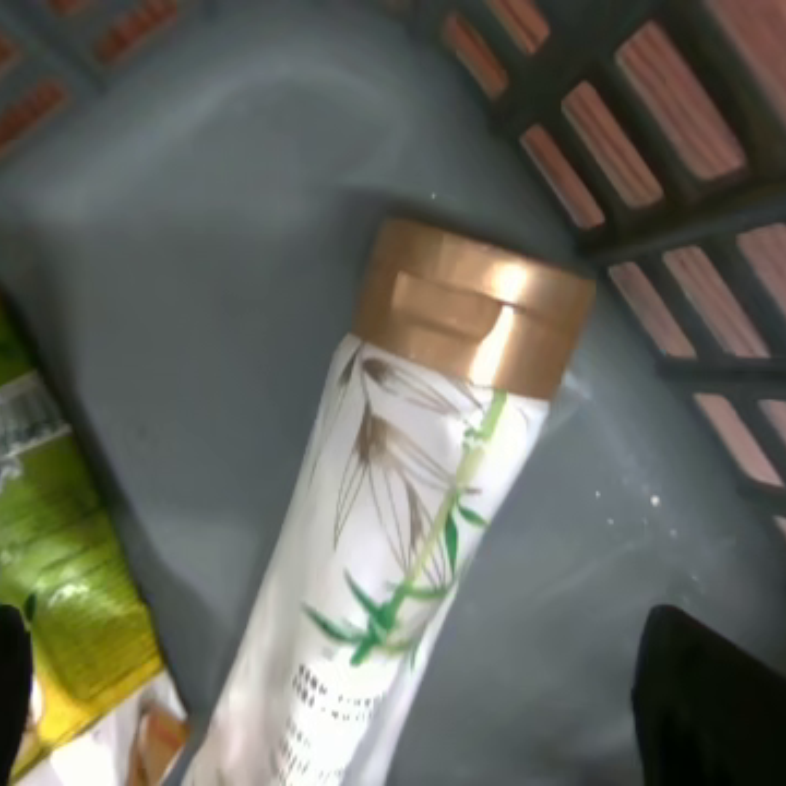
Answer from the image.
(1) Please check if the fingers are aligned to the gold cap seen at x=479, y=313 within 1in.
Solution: no
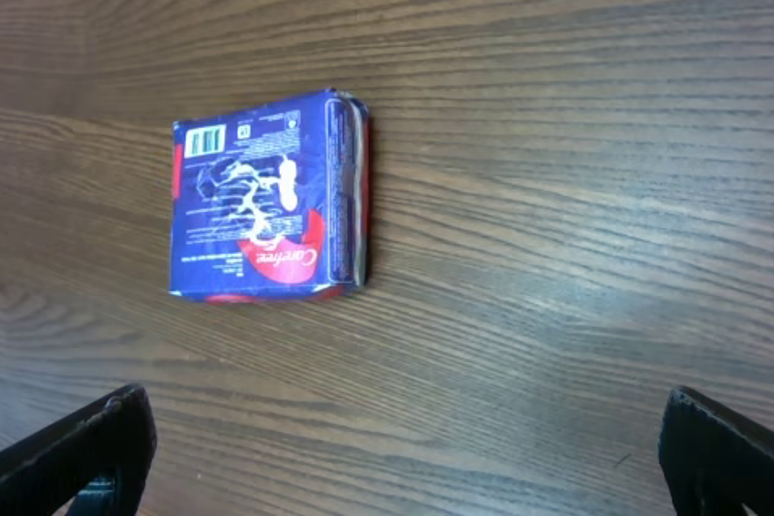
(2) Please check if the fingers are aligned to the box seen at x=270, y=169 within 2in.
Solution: no
